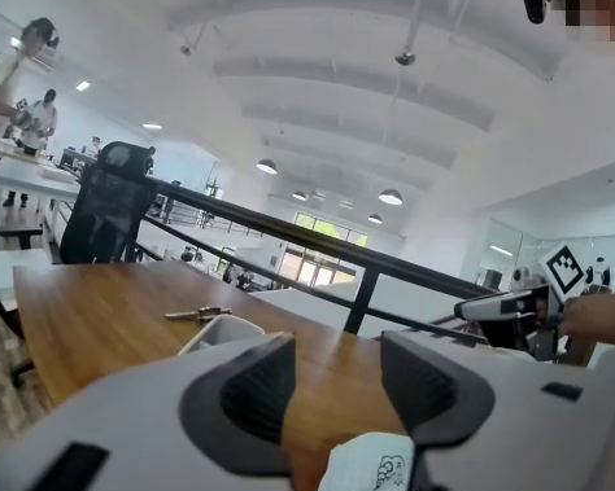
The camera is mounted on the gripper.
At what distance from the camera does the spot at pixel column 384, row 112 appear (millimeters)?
2996 mm
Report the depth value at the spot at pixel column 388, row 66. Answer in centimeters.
203.6 cm
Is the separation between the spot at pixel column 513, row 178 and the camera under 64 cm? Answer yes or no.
No
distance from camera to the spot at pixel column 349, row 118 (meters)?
3.613 m
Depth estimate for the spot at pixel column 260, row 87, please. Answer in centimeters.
341.2 cm
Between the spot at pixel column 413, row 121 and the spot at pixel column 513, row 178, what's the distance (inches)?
82.7 in
